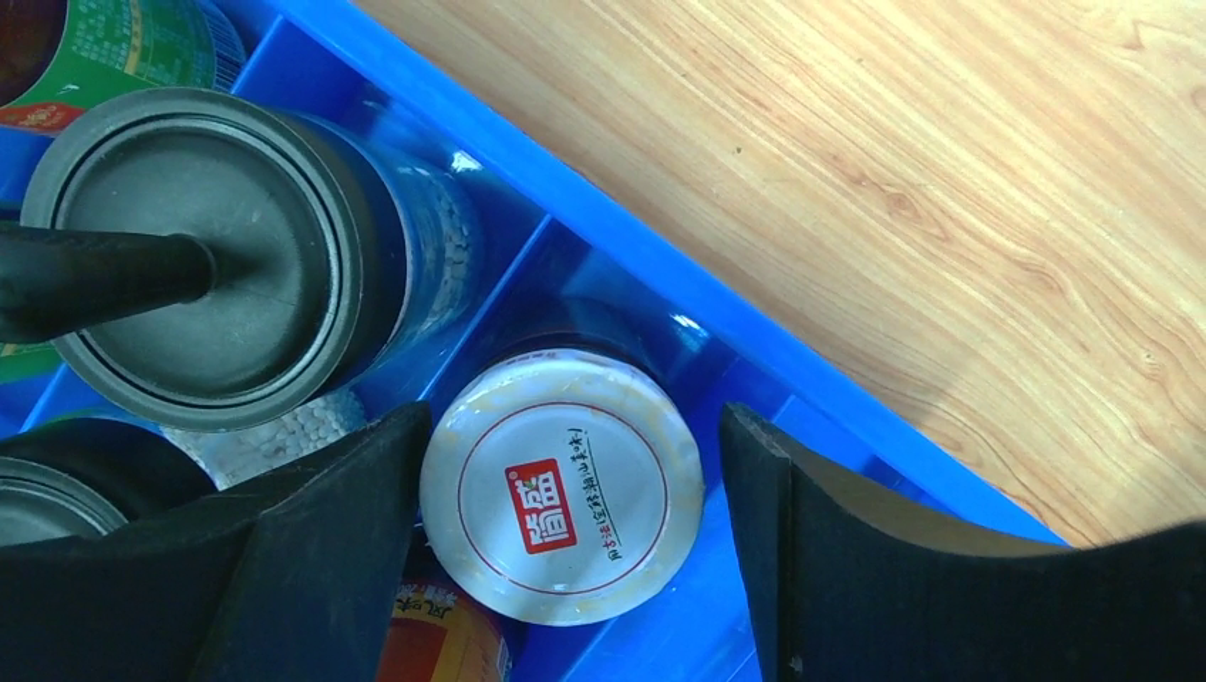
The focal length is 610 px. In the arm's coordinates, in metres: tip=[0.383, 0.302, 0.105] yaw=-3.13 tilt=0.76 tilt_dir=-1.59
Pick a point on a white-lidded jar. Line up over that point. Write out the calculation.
White-lidded jar: pixel (563, 475)
Going straight down, the gripper lands at: (573, 417)
Offset right in the image ≈ -0.001 m
Offset up in the image ≈ -0.006 m
Image right, in the arm's axes = (cos(yaw), sin(yaw)) = (cos(-3.13), sin(-3.13)) = (-1.000, -0.012)
Image up, in the arm's axes = (-sin(yaw), cos(yaw)) = (0.012, -1.000)
Move = offset right · image right + offset up · image up = -0.001 · (-1.000, -0.012) + (-0.006) · (0.012, -1.000) = (0.001, 0.006) m
Goal = tip + move = (0.383, 0.302) + (0.001, 0.006) = (0.384, 0.308) m
Length of the move = √(0.001² + 0.006²) = 0.006 m
Lined up already (within 0.02 m)? 0.006 < 0.02, so yes
